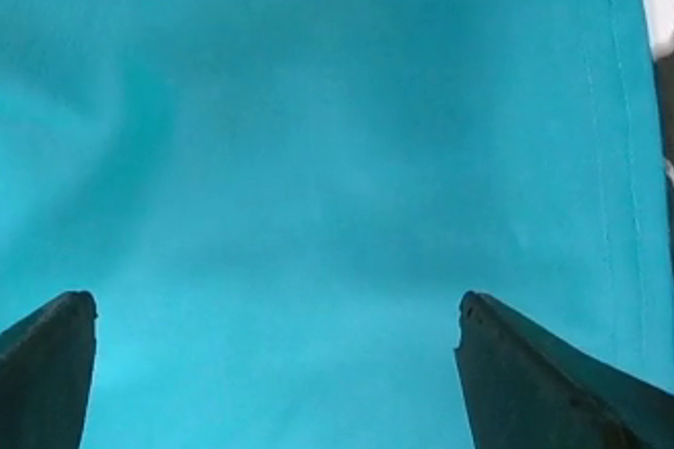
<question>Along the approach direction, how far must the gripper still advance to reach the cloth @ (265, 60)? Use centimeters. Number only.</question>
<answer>8.3</answer>
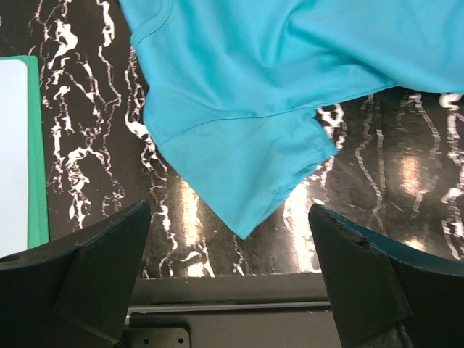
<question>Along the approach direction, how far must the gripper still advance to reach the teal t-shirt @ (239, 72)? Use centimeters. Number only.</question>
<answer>18.3</answer>
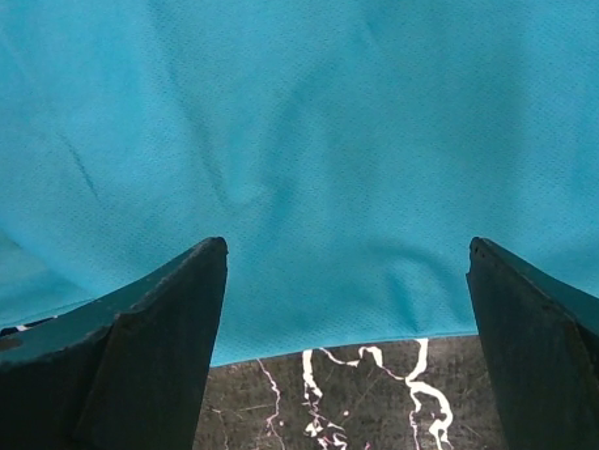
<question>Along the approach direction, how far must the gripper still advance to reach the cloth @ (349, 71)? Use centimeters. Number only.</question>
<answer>8.4</answer>
